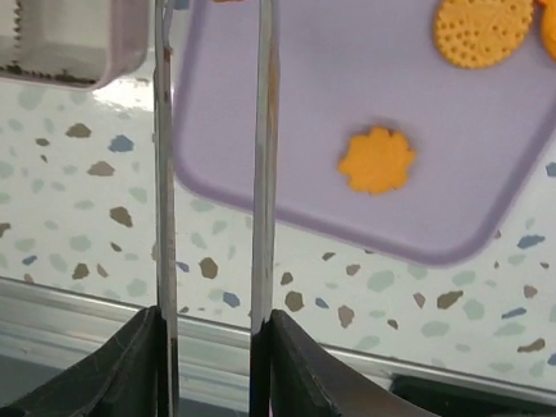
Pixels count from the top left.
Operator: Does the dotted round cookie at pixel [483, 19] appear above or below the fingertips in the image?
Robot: above
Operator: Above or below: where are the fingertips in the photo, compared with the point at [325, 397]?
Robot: above
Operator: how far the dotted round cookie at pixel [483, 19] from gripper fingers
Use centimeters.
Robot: approx. 23.1 cm
